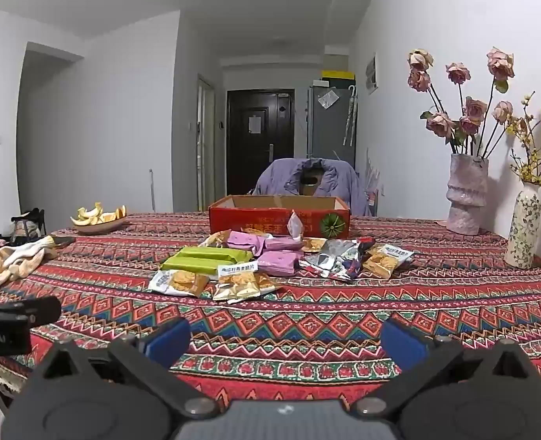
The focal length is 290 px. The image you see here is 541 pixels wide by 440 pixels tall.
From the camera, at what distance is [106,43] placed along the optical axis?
2.701m

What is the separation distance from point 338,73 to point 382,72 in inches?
52.32

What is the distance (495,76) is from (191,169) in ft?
11.561

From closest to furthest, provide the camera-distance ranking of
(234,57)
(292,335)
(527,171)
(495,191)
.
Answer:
(292,335)
(527,171)
(495,191)
(234,57)

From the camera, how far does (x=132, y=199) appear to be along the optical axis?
122.57 inches

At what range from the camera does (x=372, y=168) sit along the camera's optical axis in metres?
2.471

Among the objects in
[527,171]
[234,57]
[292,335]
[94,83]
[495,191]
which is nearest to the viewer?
[292,335]

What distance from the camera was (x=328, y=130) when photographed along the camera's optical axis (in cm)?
320.7

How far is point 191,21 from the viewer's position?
296.5 centimetres

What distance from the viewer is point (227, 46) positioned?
4.008 m

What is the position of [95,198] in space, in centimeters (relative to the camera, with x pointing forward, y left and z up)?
(314.6, 216.8, 31.1)

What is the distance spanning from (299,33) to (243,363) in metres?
4.252

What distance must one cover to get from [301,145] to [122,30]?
3.460 m

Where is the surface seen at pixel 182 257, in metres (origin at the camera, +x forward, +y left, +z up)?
(0.509, 0.160, -0.064)

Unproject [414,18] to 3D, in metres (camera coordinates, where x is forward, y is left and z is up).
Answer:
(1.226, -0.785, 1.185)

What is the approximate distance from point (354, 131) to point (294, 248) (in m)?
2.981

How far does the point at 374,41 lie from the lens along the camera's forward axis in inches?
84.37

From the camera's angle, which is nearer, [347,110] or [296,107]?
[347,110]

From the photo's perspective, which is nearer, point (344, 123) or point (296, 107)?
point (344, 123)

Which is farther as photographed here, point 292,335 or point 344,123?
point 344,123

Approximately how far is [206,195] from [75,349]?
4342 mm

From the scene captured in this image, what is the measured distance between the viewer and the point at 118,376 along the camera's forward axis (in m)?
0.072

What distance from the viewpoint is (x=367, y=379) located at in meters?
0.217
